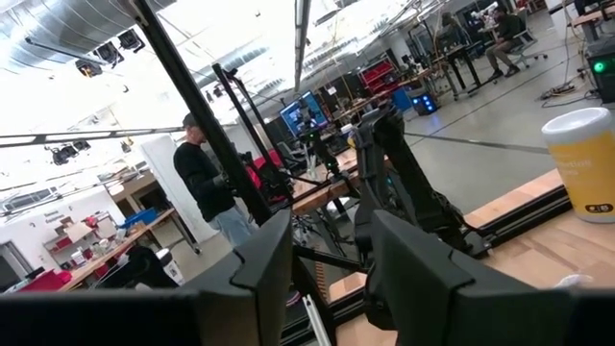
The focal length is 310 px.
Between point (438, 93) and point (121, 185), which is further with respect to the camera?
point (438, 93)

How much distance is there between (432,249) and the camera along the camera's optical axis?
0.247 ft

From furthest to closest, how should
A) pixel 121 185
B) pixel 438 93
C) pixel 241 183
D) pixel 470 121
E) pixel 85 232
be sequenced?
pixel 438 93
pixel 121 185
pixel 470 121
pixel 85 232
pixel 241 183

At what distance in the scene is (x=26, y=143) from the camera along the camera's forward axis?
276.8 cm

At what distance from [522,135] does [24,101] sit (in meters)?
5.10

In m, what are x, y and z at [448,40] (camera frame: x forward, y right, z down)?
(5.400, 2.480, -2.258)

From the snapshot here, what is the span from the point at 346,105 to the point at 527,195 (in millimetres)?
4746

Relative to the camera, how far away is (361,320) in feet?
2.36

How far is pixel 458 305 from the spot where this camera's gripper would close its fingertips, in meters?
0.06

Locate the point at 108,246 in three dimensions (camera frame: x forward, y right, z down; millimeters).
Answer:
(3753, -2403, 925)

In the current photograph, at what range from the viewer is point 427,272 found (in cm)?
6.8

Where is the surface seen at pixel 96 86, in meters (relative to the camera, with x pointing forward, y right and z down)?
(3.728, -2.528, -1.005)

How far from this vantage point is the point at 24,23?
2.01 meters

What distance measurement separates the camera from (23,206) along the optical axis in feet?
14.20

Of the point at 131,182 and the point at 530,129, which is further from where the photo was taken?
the point at 131,182

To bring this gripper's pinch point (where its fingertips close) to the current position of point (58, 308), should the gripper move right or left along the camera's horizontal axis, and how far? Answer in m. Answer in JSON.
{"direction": "left", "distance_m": 0.038}

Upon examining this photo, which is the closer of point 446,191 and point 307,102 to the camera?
point 446,191

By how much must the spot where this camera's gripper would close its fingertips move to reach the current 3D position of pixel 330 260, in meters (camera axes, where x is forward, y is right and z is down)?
(0.615, 0.045, 0.192)

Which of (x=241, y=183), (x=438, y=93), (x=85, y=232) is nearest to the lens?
(x=241, y=183)

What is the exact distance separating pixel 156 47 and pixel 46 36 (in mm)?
2250

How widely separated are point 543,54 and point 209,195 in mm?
5729

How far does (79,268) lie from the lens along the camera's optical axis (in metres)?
3.46

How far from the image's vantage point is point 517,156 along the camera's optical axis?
2.97 m

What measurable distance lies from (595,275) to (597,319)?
2.259 feet

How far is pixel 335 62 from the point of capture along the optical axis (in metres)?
5.39

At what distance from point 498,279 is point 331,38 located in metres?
5.59

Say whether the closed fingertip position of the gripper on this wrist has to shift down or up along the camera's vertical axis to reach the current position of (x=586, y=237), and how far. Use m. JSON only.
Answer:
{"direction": "down", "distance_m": 0.113}
